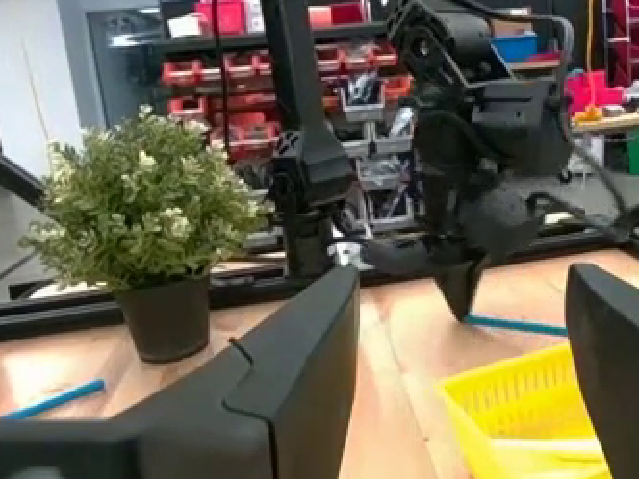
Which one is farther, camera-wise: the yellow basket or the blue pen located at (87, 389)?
The blue pen
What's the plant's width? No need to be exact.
18cm
